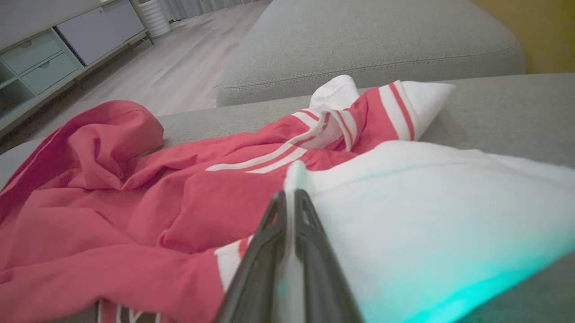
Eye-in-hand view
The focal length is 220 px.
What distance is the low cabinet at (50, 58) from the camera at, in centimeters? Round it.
about 146 cm
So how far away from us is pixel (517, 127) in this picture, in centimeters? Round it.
about 15 cm
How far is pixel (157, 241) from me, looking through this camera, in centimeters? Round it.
about 13 cm
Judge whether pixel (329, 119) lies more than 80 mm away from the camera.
yes
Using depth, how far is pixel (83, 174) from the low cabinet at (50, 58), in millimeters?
about 2167 mm
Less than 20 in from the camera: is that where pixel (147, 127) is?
yes
